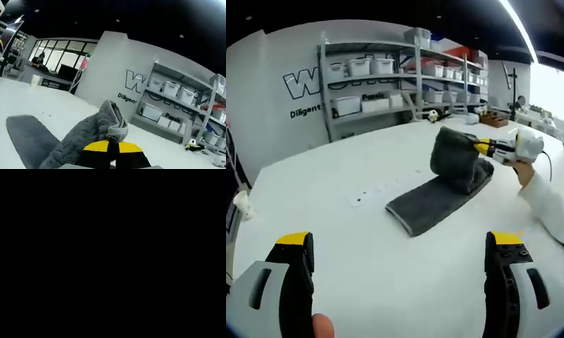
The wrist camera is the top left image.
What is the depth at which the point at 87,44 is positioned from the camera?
3.742 meters

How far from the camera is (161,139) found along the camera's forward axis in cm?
63.5

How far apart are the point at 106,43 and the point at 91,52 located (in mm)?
994

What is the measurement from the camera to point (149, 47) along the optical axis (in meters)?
2.582

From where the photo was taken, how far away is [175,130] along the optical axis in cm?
172.1

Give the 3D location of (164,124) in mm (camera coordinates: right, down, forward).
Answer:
(1017, 768, 1752)

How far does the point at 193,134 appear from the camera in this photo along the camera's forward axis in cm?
177.3

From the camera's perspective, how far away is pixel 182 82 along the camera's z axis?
7.088 feet

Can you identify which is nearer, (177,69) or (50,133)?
(50,133)

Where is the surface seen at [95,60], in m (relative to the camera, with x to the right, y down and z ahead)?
(-0.477, -0.672, 2.806)

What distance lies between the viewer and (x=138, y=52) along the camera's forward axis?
2.643m

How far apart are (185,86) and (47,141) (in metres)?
2.782

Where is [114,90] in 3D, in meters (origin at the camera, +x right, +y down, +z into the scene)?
(0.032, 0.149, 2.622)

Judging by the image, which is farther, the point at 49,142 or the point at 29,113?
the point at 29,113

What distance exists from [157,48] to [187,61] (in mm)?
936

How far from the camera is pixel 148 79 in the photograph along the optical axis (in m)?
1.836

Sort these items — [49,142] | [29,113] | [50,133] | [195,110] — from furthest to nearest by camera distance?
[195,110] > [29,113] > [50,133] > [49,142]

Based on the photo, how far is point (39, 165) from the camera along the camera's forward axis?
10.0cm

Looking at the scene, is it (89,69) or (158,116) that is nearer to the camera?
(158,116)

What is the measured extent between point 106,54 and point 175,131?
98.49 inches

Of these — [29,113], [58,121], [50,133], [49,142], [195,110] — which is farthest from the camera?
[195,110]

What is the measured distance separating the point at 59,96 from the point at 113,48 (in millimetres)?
2360

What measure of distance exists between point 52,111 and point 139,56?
256.4 centimetres
